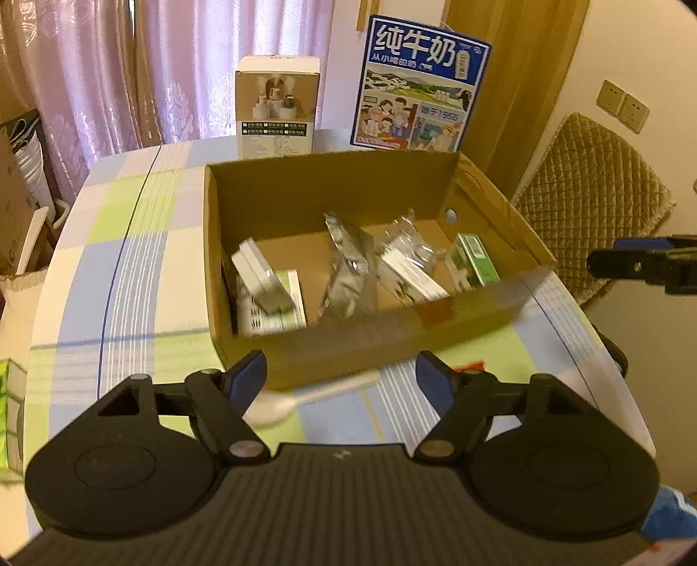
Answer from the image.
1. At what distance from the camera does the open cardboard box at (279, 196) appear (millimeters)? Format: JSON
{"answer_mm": 377}
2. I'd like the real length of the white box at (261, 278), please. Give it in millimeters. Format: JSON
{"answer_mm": 80}
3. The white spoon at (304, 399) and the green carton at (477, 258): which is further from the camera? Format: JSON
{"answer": "green carton"}
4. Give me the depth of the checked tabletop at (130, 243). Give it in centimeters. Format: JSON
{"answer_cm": 39.6}
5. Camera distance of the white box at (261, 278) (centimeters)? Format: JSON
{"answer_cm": 28.6}
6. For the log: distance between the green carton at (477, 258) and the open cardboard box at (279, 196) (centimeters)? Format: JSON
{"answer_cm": 25.4}
